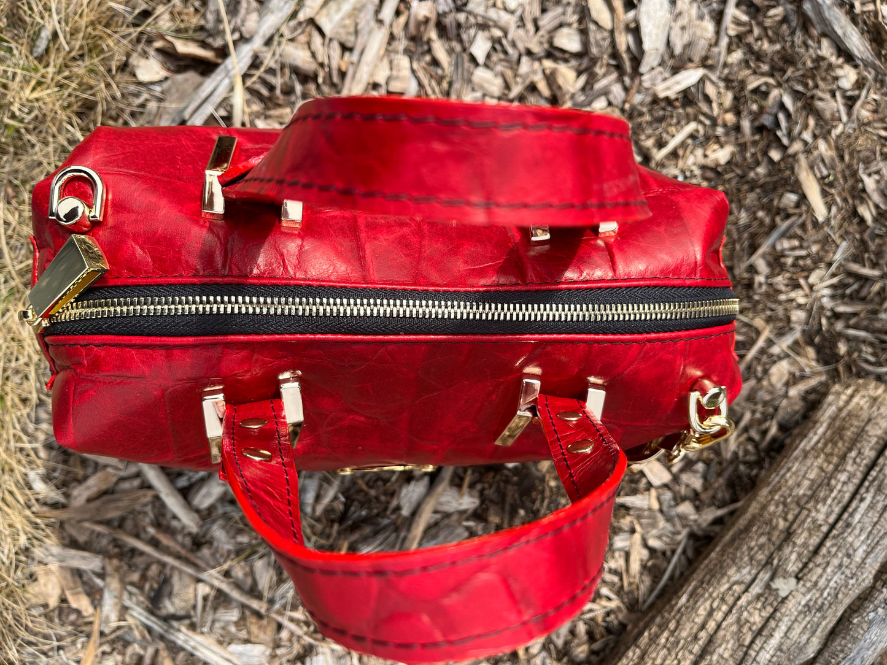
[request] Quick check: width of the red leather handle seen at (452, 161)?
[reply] approximately 1.4 inches
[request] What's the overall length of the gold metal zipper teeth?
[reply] approximately 10.8 inches
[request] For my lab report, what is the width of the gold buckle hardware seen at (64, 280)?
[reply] approximately 0.6 inches
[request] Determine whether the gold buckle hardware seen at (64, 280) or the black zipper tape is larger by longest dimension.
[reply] the black zipper tape
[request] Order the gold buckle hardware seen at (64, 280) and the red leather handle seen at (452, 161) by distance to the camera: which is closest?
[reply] the red leather handle
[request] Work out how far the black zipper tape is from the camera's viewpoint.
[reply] approximately 12.1 inches
